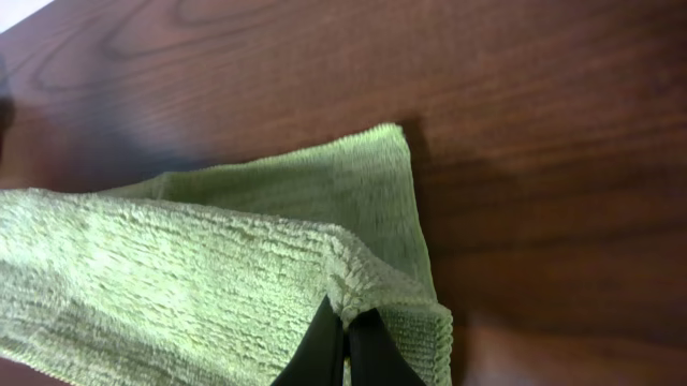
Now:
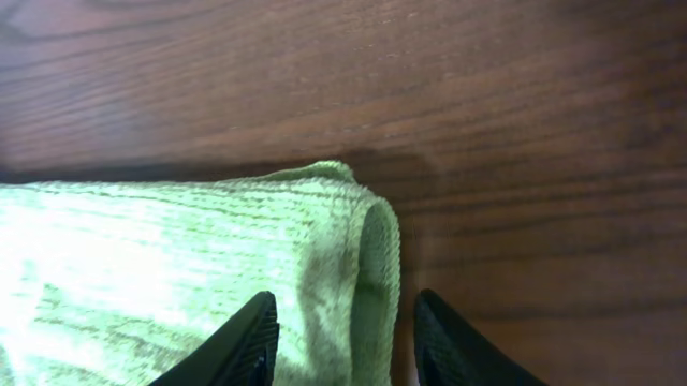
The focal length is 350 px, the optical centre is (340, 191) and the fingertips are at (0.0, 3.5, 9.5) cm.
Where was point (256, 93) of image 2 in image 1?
[316, 82]
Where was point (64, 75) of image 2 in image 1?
[155, 81]
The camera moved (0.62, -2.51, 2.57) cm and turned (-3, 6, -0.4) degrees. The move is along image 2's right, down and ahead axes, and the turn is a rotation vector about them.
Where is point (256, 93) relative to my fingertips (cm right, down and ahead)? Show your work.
Match in image 1: (316, 82)
Lens distortion: small
Without the rotation = (316, 82) rotated by (3, -6, 0.4) degrees = (279, 60)
Disparity in y = 60 − 93 = -33 px
Pixels from centre = 60 − 191 = -131 px
Depth = (focal length × move down − pixels from centre × move ahead) / disparity = (350 × (-2.51) − (-131) × 2.57) / (-33) = (-878.5 − (-336.67)) / (-33) = -541.83 / (-33) = 16.4 cm
Right of the camera = (x − centre x) × depth / focal length = (256 − 340) × 16.4 / 350 = -3.9 cm
Down from the camera = (y − centre y) × depth / focal length = (93 − 191) × 16.4 / 350 = -4.6 cm
From the fingertips = (right, down, depth) − fingertips = (-3.9, -4.6, 16.4) − (0.0, 3.5, 9.5) = (-3.9, -8.1, 6.9) cm
Is that point where the fingertips would close? no
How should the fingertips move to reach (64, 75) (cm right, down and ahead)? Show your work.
Match in image 1: (155, 81)
Lens distortion: small
Without the rotation = (155, 81) rotated by (3, -6, 0.4) degrees = (102, 51)
Disparity in x = 102 − 64 = 38 px
Pixels from centre = 102 − 340 = -238 px
Depth = (focal length × move right − pixels from centre × move ahead) / disparity = (350 × 0.62 − (-238) × 2.57) / 38 = (217 − (-611.66)) / 38 = 828.66 / 38 = 21.8 cm
Right of the camera ≈ -17.4 cm
Down from the camera ≈ -7.3 cm
From the fingertips = (right, down, depth) − fingertips = (-17.4, -7.3, 21.8) − (0.0, 3.5, 9.5) = (-17.4, -10.8, 12.3) cm
Is that point where the fingertips would close? no
